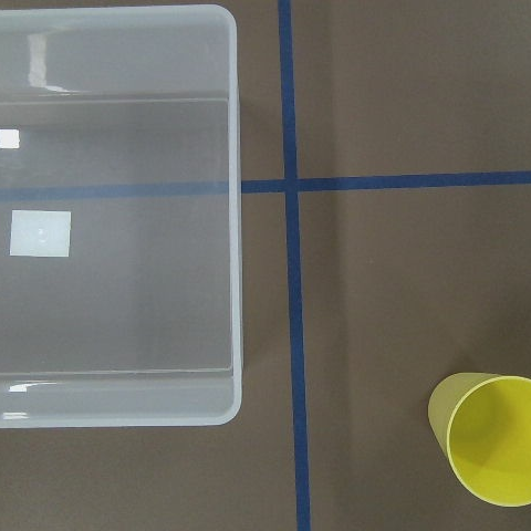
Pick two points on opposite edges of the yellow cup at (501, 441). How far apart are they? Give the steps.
Actual size: about 8.8 cm
Edge pixels: (501, 375), (501, 506)
Size in pixels = 506 - 375 = 131 px
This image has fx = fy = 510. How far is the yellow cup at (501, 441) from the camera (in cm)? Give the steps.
Distance = focal length * actual size / size in pixels = 510 * 8.8 / 131 = 34.3 cm
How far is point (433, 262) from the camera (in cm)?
39.6
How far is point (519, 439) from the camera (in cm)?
35.9
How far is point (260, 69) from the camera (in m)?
0.41
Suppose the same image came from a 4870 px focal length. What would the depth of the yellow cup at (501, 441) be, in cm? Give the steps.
Distance = focal length * actual size / size in pixels = 4870 * 8.8 / 131 = 327.1 cm
